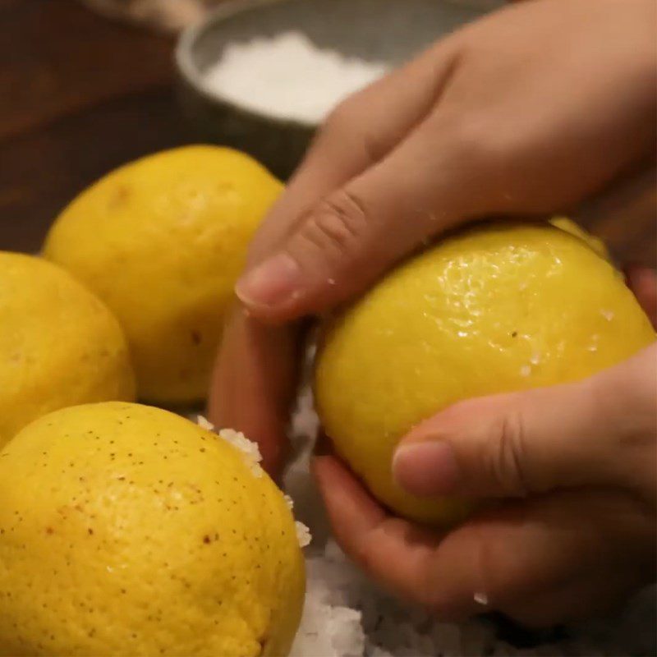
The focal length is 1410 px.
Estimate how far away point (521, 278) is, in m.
0.304
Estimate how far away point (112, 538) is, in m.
0.264
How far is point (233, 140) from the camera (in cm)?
45.7
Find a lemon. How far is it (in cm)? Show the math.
Location: (167, 257)
Edges: (144, 397), (184, 149)
Span in the image = sqrt((184 - 144)^2 + (397 - 149)^2) = 251 px
True span: about 6.5 cm
Distance from the camera = focal length * true span / span in the image = 1410 * 6.5 / 251 = 36.5 cm
